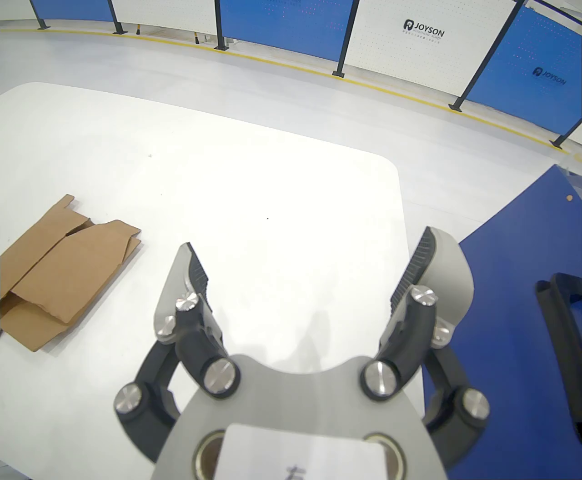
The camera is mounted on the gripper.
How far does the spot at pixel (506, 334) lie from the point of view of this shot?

Roughly 0.21 m

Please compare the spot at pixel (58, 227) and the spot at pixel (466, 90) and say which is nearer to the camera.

The spot at pixel (58, 227)

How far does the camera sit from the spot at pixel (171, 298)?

Roughly 0.09 m

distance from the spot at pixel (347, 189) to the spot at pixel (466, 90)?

Roughly 3.02 m

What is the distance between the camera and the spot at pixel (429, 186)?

Roughly 1.61 m

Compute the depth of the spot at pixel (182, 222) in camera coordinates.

Roughly 0.32 m

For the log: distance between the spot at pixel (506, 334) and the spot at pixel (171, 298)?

Roughly 0.30 m

